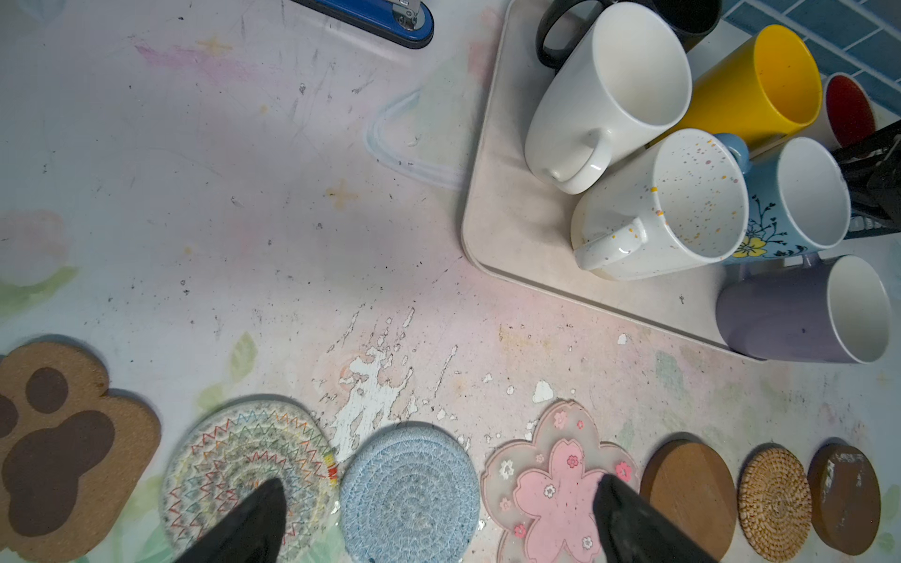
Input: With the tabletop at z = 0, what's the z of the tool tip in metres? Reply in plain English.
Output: To bring its tips level with the tabletop, the hand must descend 0.16 m.
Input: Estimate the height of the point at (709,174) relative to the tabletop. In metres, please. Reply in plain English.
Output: The point at (709,174) is 0.09 m above the tabletop.
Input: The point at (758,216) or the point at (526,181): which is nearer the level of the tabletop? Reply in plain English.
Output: Of the point at (758,216) and the point at (526,181), the point at (526,181) is lower.
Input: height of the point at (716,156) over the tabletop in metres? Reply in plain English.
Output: The point at (716,156) is 0.10 m above the tabletop.
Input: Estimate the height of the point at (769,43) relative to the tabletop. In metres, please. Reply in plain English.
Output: Measured up from the tabletop, the point at (769,43) is at 0.11 m.
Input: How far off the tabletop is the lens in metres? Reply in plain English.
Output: The lens's height over the tabletop is 0.25 m.
